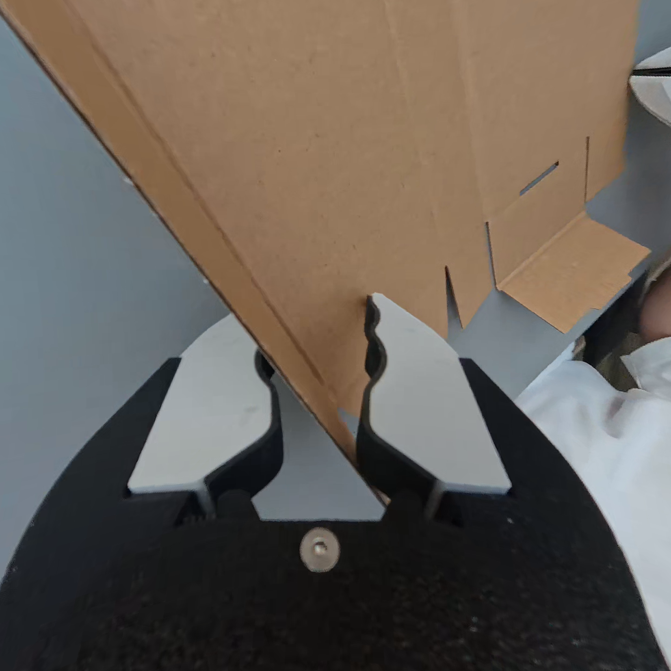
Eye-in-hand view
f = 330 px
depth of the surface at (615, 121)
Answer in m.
0.242m
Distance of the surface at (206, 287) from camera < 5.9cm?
No
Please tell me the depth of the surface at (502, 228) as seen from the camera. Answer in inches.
8.6in
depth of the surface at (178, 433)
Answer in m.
0.070m
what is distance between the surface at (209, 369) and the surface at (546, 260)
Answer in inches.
10.2in
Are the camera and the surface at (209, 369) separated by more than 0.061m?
Yes
